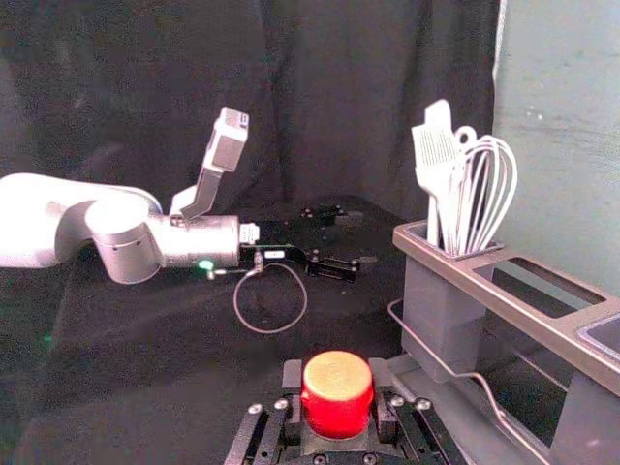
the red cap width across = 1.0 inches
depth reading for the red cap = 5.2 inches
